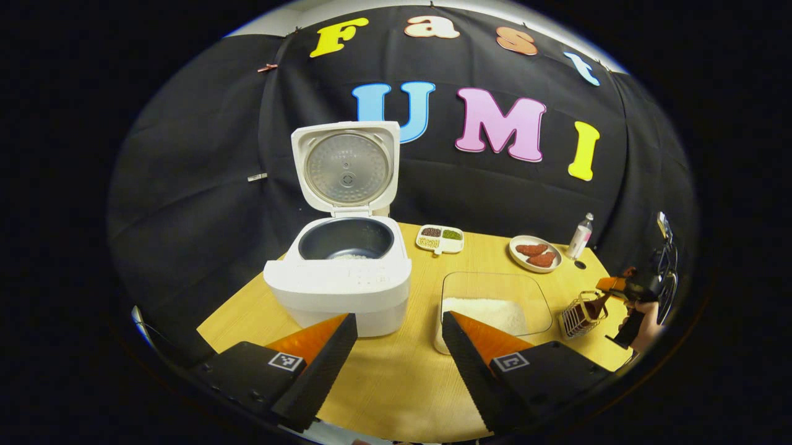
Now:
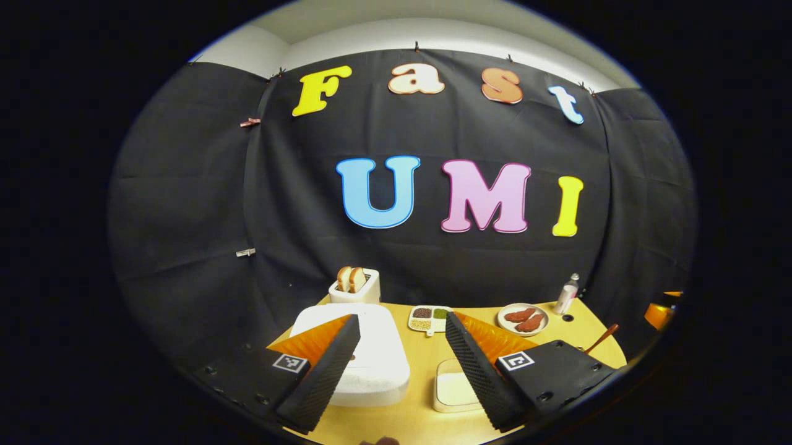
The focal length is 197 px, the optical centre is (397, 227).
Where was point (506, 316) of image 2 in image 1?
[518, 247]
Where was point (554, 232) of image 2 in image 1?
[570, 171]
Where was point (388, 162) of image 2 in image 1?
[404, 86]
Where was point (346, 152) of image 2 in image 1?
[363, 80]
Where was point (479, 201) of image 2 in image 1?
[494, 125]
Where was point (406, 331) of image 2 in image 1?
[413, 249]
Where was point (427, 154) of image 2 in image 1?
[443, 81]
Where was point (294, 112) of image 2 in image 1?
[312, 54]
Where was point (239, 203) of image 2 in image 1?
[253, 133]
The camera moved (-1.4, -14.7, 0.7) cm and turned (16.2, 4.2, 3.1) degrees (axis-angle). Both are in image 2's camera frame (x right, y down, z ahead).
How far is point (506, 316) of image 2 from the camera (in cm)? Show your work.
Match in image 1: (518, 247)
Lens distortion: too large to triangulate
Depth by eye ≈ 56.7 cm
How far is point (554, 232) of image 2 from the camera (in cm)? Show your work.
Match in image 1: (570, 171)
Lens distortion: too large to triangulate
Depth by eye ≈ 60.8 cm
